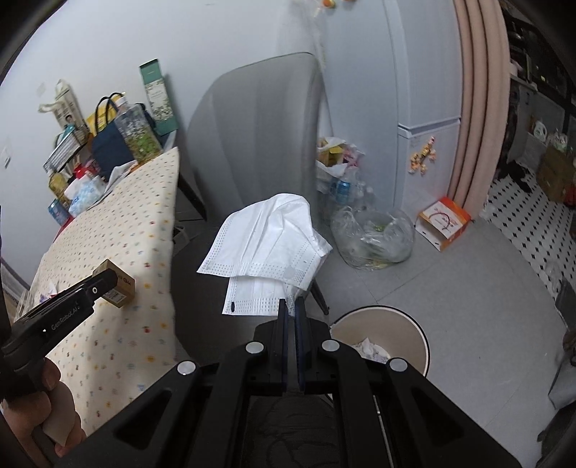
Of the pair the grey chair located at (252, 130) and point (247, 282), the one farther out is the grey chair located at (252, 130).
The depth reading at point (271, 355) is 77 millimetres.
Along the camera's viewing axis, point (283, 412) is 268 millimetres out.
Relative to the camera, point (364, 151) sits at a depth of 921 millimetres.
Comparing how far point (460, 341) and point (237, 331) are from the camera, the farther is point (460, 341).
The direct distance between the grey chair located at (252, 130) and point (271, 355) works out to 518 millimetres.
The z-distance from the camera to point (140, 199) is 357 millimetres.
